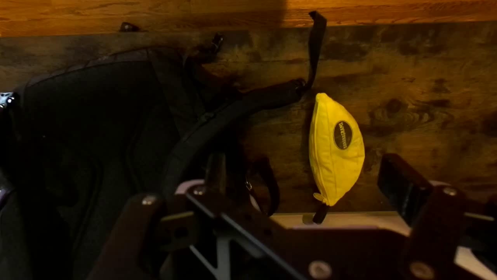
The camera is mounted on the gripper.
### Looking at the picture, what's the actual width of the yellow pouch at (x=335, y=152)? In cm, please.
9.3

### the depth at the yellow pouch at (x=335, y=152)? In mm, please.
469

